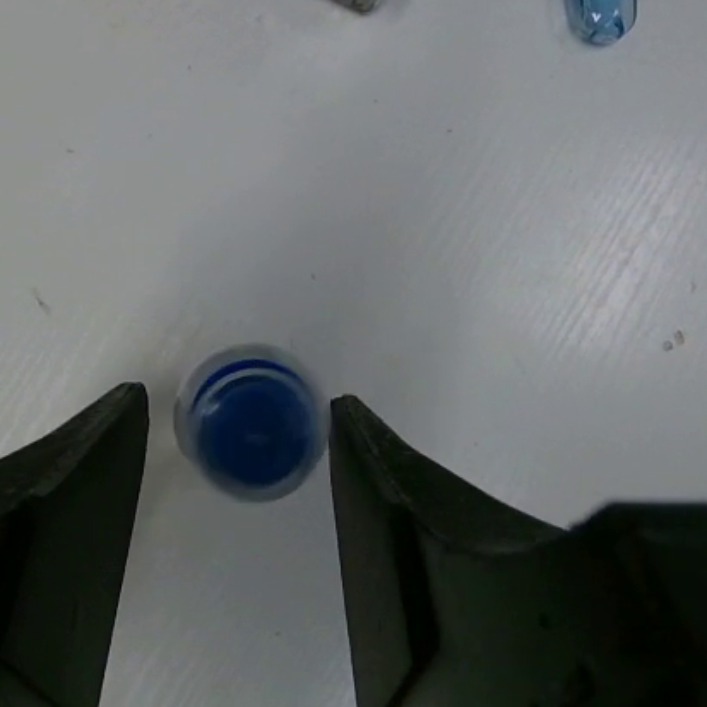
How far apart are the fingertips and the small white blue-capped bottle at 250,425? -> 0.8 in.
